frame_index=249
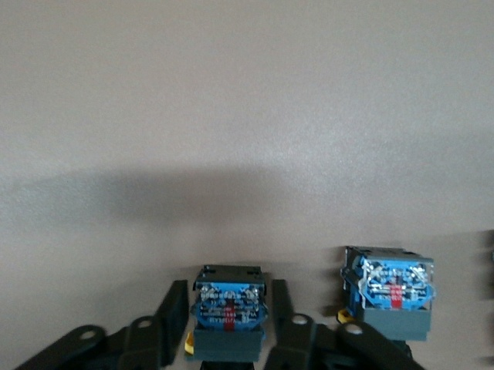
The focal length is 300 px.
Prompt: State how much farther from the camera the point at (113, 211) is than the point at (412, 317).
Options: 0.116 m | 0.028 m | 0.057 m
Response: 0.028 m

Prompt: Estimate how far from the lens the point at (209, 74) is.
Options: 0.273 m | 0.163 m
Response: 0.163 m

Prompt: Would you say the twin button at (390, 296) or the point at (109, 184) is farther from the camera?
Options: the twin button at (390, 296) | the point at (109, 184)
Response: the point at (109, 184)

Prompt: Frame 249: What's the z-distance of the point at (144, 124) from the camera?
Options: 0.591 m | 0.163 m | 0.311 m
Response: 0.163 m

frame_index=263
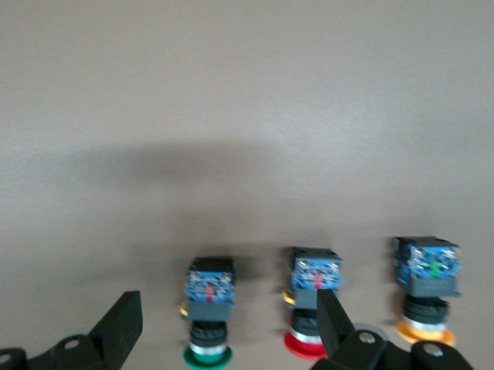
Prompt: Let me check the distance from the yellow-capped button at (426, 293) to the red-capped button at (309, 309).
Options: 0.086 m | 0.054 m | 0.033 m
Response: 0.086 m

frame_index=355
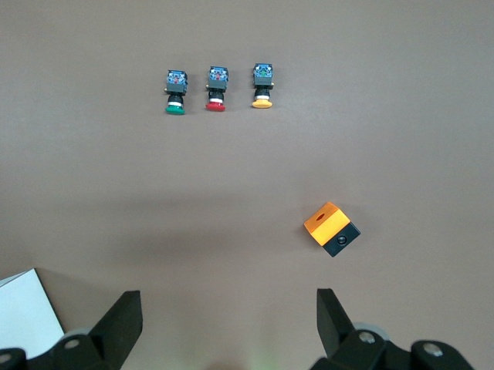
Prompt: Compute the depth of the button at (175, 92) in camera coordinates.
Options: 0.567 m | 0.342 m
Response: 0.567 m

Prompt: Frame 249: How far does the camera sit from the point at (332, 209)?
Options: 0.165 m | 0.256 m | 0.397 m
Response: 0.165 m

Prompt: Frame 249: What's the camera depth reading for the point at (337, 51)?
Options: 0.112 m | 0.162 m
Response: 0.162 m

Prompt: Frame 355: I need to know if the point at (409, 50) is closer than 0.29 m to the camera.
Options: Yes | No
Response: No

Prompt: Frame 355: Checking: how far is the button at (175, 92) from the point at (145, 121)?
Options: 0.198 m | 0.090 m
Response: 0.090 m

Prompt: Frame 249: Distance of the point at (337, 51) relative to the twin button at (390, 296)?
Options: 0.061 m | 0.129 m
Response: 0.129 m

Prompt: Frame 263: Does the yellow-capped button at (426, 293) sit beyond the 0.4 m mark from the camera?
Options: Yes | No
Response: No

